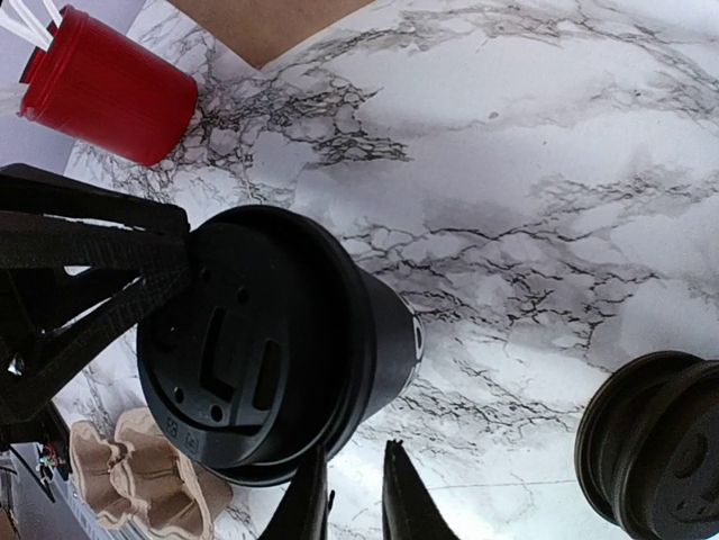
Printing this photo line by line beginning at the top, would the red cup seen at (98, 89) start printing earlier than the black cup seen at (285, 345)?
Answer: Yes.
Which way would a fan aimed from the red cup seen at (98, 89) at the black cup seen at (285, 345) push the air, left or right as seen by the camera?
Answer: Right.
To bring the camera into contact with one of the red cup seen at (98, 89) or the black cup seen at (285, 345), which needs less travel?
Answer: The black cup.
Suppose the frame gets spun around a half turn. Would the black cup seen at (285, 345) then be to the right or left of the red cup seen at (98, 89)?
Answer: Left.
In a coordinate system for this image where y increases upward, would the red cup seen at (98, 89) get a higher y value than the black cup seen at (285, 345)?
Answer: Yes.
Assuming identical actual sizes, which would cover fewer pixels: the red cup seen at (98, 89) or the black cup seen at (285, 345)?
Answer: The red cup.
